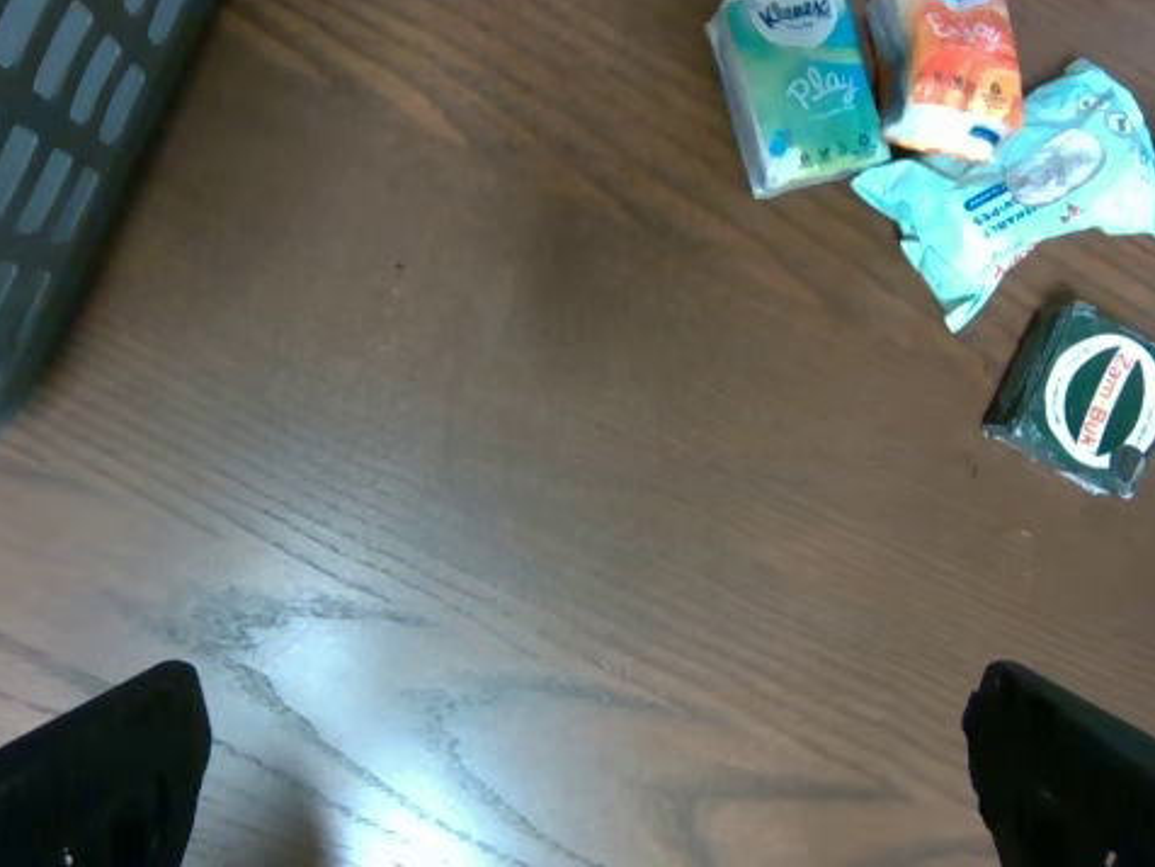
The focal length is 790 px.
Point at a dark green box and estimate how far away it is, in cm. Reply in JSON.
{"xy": [1090, 392], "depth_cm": 32.3}
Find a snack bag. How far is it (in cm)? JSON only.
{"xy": [1068, 178], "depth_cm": 30.5}
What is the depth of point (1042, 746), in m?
0.08
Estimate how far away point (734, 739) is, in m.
0.34
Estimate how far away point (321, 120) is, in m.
0.31
